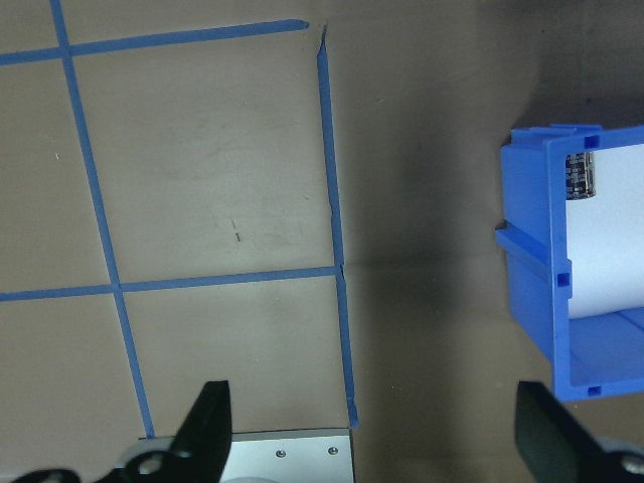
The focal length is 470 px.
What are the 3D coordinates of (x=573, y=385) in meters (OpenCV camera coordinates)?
(0.191, 0.112, 0.360)

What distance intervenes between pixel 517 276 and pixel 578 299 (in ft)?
0.268

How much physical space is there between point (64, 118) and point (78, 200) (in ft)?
0.264

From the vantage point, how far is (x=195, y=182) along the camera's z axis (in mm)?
459

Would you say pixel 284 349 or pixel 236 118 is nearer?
pixel 236 118

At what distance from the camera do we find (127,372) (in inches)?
20.43

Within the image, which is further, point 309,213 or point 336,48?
point 309,213

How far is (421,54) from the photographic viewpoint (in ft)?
1.377

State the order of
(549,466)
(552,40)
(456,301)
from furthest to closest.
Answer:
1. (456,301)
2. (552,40)
3. (549,466)

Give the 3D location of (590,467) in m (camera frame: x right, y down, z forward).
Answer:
(0.058, 0.050, 0.102)

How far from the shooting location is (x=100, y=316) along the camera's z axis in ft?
1.645

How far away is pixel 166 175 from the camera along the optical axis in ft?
1.503

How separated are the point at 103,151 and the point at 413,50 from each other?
1.016 feet

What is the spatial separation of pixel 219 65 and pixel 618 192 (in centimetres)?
39.2

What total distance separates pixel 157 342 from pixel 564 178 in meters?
0.424

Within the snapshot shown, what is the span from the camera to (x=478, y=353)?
49.5 cm

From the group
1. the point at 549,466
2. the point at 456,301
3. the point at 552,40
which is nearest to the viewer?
the point at 549,466

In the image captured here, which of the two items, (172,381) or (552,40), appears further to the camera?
(172,381)

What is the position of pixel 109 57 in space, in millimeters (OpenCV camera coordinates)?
(-201, -171, 431)

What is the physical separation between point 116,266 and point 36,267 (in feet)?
0.281

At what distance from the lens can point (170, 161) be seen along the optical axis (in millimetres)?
454

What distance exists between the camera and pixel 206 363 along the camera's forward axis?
512 millimetres

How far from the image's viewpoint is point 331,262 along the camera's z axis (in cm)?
47.5
